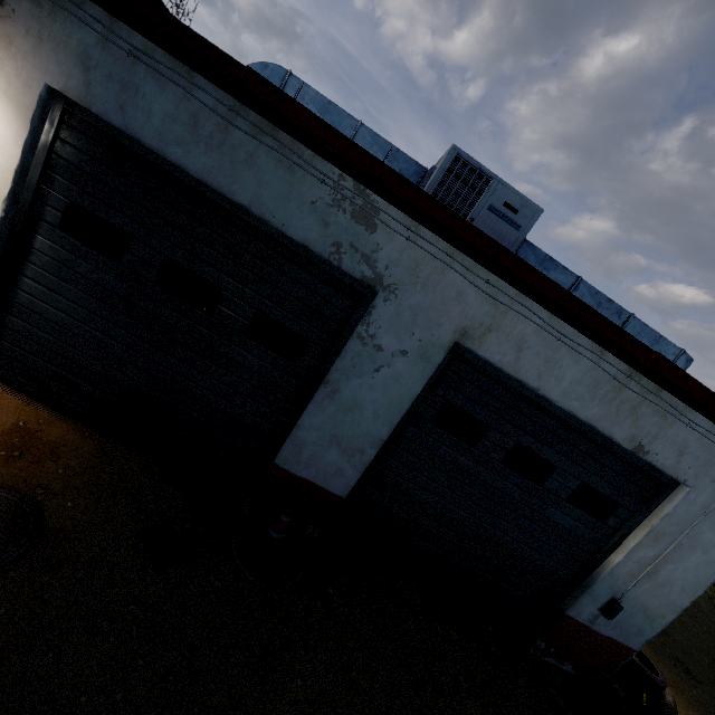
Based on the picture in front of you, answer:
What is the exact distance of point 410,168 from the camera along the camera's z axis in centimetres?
459

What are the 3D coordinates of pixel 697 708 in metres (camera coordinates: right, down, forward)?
(6.52, 6.73, 6.85)

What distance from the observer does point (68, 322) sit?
402 centimetres

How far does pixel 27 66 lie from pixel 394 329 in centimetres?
416

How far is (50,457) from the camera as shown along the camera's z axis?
3.76 metres

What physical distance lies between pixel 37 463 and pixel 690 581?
8.15 metres

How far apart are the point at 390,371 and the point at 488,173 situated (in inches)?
106

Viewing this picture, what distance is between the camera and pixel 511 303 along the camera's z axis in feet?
12.6

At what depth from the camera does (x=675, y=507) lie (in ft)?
14.9

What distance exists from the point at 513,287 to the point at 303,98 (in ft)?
11.2

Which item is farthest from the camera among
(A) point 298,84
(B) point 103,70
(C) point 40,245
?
(A) point 298,84

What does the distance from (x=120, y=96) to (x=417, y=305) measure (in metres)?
3.42

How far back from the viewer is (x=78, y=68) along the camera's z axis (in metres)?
3.23

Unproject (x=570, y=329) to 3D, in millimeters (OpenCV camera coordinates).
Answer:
(2332, -312, 3918)

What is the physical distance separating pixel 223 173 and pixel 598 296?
5.05 metres

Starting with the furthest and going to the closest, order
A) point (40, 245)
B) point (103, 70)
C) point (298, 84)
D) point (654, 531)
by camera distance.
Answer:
point (654, 531), point (298, 84), point (40, 245), point (103, 70)

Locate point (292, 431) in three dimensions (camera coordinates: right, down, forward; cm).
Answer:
(-78, 89, 427)

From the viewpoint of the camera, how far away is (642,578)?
485cm

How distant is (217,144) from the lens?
3.41 metres

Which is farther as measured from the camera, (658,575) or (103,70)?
(658,575)

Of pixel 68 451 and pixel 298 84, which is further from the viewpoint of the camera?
pixel 298 84

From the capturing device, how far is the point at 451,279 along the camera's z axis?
377cm
